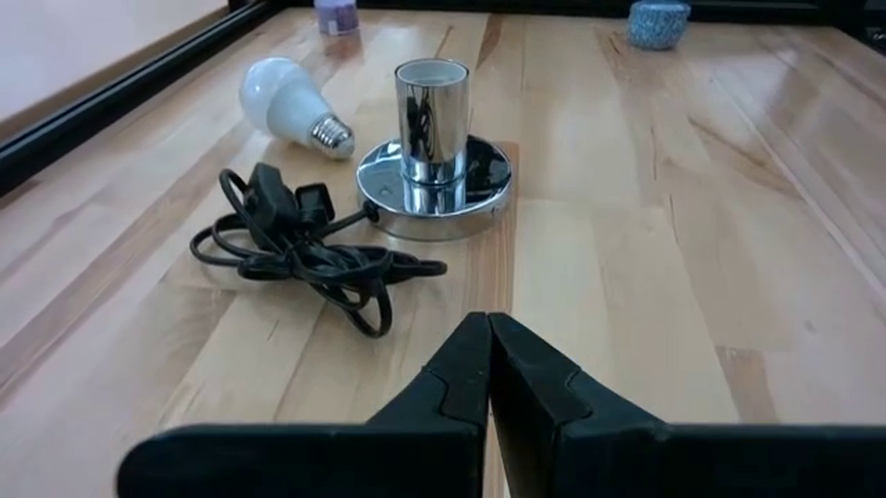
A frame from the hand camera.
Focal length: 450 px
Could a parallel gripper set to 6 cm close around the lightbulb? yes
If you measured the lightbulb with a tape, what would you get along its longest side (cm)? 8
